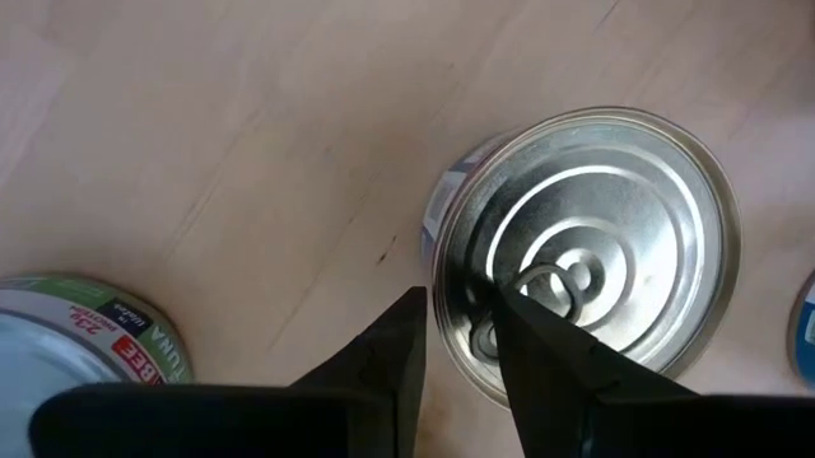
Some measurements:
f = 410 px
**Quick sanity check: is the silver-lidded tuna can near (x=592, y=192) closer than 0.064 metres to the end effector tips?
(1) Yes (2) No**
(1)

**Quick sanity check: is the lid near (x=49, y=364) closer than 0.23 metres to the end effector tips?
(1) No (2) Yes**
(2)

